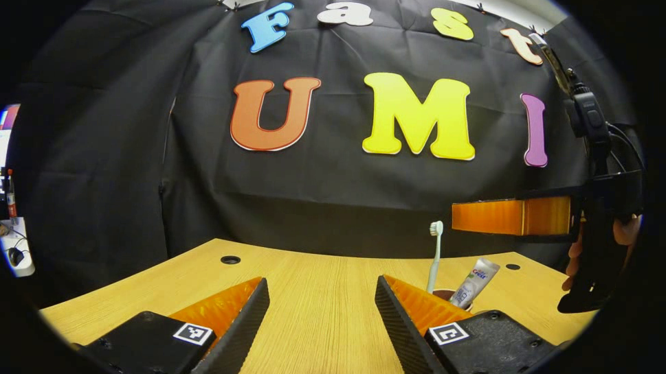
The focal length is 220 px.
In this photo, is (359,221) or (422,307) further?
(359,221)

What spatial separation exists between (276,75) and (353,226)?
65.4cm

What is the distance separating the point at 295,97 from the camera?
0.677 m

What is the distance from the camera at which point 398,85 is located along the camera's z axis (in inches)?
24.59

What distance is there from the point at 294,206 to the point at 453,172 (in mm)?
496

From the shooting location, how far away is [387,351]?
0.197 meters

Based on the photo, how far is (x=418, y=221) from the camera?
1.997 ft

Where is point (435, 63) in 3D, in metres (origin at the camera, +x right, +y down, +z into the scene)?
(0.382, -0.521, 0.628)

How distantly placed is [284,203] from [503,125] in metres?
0.793

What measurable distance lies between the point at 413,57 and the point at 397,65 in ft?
0.284

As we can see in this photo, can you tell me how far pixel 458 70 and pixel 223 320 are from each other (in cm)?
95.6

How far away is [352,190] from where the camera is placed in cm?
61.7

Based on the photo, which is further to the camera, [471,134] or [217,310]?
[471,134]

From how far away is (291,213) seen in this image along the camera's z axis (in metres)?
0.629

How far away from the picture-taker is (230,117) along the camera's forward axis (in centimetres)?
68.5

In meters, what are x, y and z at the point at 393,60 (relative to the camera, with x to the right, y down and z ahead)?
(0.218, -0.516, 0.642)

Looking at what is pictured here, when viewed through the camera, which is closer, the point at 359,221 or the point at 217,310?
the point at 217,310

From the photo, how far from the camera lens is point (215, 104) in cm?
68.5

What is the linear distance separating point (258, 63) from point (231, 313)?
911 mm

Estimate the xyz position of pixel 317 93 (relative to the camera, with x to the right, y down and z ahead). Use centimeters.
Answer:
(-4.8, -35.2, 66.7)

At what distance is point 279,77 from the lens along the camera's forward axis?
69.1 cm
